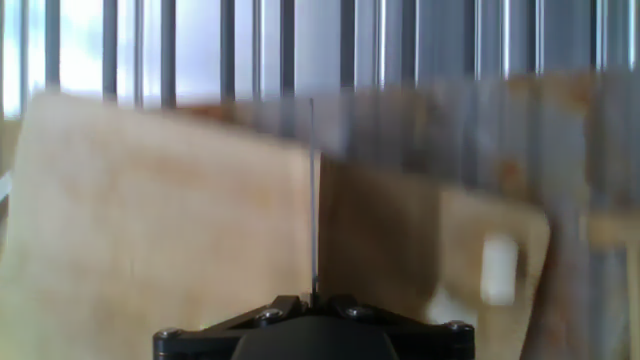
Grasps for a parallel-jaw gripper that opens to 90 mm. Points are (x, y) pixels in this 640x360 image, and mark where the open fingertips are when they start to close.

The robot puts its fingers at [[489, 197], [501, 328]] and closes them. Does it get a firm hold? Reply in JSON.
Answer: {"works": true}

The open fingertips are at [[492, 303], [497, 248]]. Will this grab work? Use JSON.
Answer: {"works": false, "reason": "finger_hits_object"}

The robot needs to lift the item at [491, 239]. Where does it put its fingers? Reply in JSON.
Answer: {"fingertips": [[462, 261], [531, 264]]}

